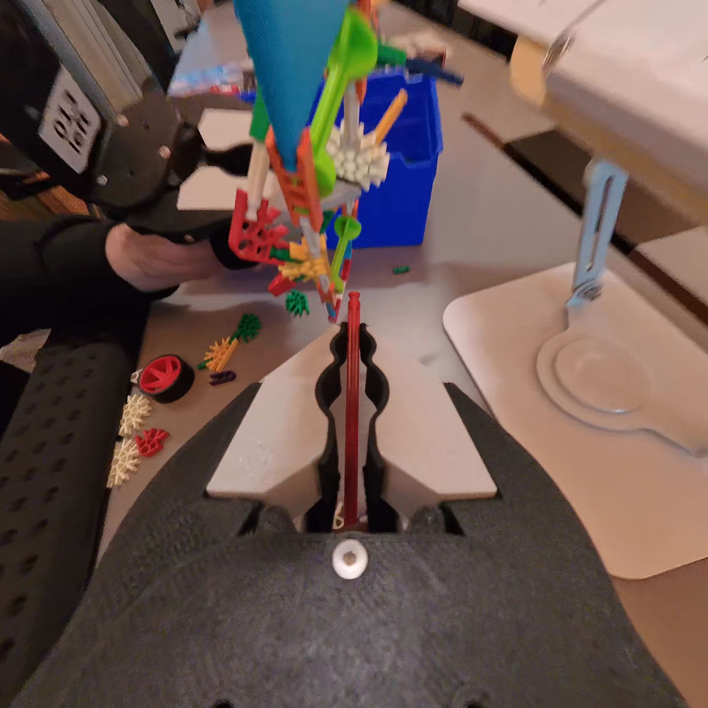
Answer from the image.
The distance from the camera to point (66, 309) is 29.6 cm.
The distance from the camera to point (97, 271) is 26.6 cm.
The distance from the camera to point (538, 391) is 23.2 cm.
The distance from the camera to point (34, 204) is 51.6 cm.
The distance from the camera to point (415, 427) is 7.9 cm.
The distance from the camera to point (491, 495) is 6.4 cm.
